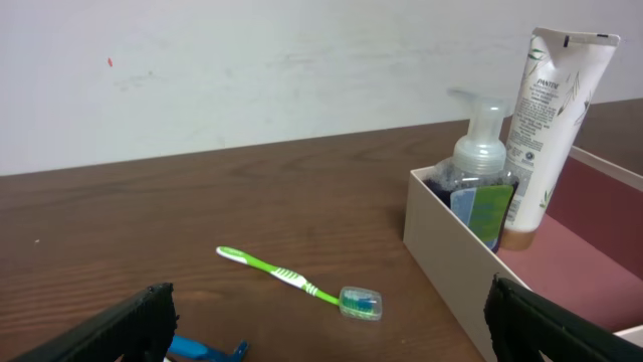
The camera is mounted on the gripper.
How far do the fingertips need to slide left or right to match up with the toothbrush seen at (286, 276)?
Laterally, the toothbrush seen at (286, 276) lies away from the gripper tips by 3.5 centimetres left.
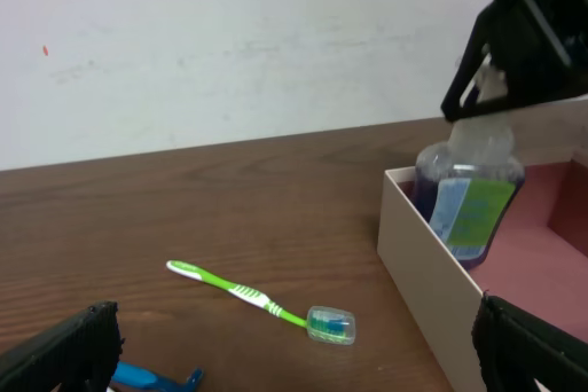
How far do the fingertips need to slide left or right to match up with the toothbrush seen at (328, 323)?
Laterally, the toothbrush seen at (328, 323) lies away from the gripper tips by 3.0 centimetres right.
